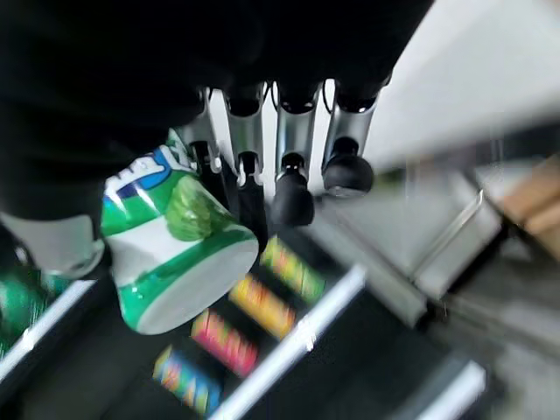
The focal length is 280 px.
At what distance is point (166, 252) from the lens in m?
0.10

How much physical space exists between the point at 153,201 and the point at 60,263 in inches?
1.32

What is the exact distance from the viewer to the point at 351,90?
9.5 cm

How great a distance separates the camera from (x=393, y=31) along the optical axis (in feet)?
0.21

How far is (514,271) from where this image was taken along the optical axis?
108.3 centimetres

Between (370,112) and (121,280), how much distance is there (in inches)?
4.38

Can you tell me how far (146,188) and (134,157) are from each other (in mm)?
35

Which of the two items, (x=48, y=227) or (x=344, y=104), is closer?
(x=48, y=227)

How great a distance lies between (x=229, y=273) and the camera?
0.12 m

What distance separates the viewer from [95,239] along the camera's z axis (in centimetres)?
8.8

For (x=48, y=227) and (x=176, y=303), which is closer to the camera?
(x=48, y=227)

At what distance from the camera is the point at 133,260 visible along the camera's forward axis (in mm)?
97

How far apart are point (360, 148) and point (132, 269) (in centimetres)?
10.3

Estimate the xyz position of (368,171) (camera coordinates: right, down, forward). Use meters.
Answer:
(0.043, -0.021, 0.115)

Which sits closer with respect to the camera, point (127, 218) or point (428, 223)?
point (127, 218)

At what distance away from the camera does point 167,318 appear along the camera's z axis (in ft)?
0.36

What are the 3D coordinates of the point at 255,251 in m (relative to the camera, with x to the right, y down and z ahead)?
(-0.005, 0.012, 0.120)
